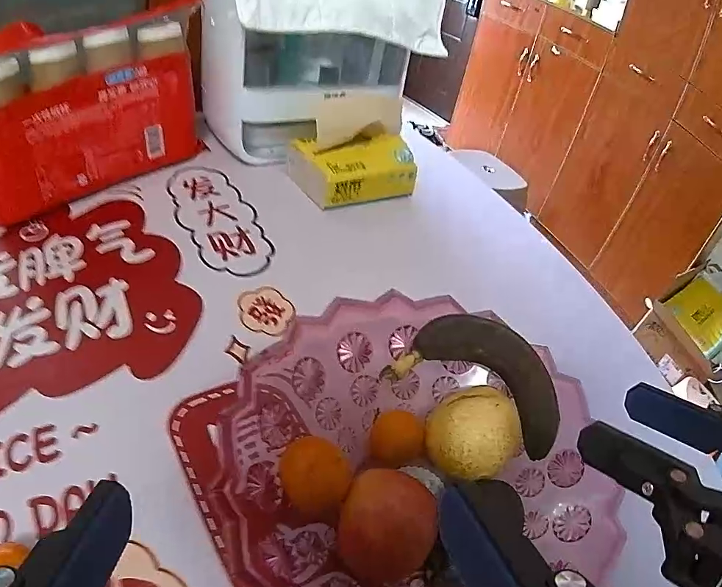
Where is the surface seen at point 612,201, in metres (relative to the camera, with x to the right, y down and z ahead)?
(1.050, -0.411, 1.644)

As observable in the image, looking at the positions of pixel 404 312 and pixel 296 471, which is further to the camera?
pixel 404 312

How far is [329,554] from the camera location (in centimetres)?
25.6

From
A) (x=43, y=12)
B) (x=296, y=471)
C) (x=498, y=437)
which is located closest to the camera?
(x=296, y=471)

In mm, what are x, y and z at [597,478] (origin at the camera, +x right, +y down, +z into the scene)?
(178, 122, 276)

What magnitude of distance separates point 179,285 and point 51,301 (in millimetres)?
127

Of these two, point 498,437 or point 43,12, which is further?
point 43,12

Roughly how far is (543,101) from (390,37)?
5.266ft

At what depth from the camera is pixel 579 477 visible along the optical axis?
0.28m

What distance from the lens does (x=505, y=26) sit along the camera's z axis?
1792 millimetres

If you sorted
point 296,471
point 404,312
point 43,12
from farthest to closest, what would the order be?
1. point 43,12
2. point 404,312
3. point 296,471

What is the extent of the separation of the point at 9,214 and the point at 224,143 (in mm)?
295

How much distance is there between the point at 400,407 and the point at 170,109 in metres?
0.44

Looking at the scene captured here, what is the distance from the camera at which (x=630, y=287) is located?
1.66 metres

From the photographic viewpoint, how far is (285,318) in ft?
1.29

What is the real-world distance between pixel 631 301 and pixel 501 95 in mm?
1091

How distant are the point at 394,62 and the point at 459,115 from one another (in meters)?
1.84

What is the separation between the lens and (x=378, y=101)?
52.9 centimetres

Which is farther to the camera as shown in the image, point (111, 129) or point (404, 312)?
point (111, 129)

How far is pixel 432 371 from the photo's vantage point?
34.7 cm

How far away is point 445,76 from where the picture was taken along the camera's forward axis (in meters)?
2.80

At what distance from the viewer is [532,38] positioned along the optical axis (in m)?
1.70

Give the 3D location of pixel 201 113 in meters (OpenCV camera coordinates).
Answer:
(-0.230, -0.286, 0.629)
